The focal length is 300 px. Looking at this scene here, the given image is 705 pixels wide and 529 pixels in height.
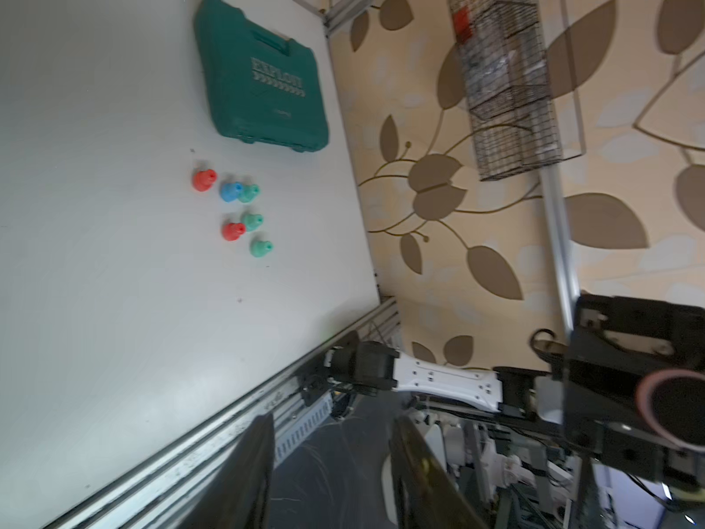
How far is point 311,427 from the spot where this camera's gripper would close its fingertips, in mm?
520

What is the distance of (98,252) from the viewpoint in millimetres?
325

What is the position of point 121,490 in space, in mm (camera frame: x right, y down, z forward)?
(-263, 240, 317)

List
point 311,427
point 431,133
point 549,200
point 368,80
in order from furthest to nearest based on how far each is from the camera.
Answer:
1. point 368,80
2. point 431,133
3. point 549,200
4. point 311,427

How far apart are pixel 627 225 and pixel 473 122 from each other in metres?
0.33

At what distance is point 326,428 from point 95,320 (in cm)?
43.3

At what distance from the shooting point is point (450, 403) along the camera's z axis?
0.55 m

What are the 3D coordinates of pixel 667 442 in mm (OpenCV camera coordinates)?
(186, 99, 188)

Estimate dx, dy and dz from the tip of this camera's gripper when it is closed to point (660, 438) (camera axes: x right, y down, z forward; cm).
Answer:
(18.8, 4.7, 9.3)

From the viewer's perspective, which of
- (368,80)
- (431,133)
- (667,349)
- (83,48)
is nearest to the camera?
(667,349)

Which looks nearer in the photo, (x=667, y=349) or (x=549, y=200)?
(x=667, y=349)

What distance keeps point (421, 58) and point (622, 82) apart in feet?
1.25

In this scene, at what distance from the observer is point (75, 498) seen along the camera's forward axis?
0.29 m

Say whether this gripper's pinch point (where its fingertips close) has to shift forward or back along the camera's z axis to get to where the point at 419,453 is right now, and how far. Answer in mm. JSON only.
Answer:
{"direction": "back", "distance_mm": 18}

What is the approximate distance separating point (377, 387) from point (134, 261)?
41.1 cm

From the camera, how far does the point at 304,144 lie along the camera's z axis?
22.65 inches

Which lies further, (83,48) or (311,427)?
(311,427)

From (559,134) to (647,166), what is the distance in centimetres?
14.2

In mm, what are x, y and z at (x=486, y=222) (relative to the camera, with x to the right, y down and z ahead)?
(305, -90, 700)

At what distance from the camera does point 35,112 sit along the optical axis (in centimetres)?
29.4

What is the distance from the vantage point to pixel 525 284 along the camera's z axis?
2.230 feet

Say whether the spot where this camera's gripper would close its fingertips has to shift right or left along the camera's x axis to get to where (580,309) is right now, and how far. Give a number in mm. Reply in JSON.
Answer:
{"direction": "right", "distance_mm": 179}

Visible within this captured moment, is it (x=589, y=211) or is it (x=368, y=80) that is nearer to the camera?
(x=589, y=211)

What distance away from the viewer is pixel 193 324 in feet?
1.32

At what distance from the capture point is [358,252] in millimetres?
745

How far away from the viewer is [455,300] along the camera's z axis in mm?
775

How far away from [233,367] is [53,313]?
0.23 meters
